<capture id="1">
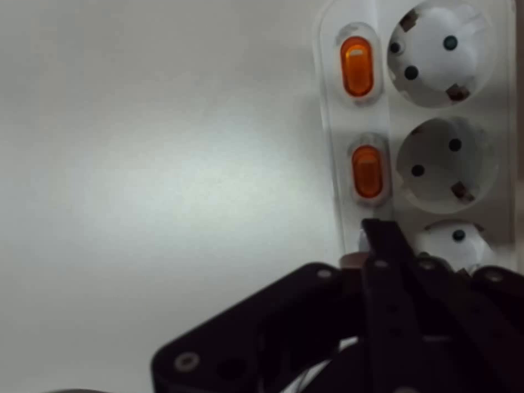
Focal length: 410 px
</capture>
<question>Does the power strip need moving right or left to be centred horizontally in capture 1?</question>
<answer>Left</answer>
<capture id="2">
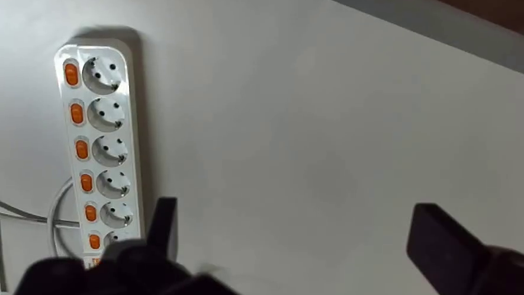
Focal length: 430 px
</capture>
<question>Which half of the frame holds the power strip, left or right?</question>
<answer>Left</answer>
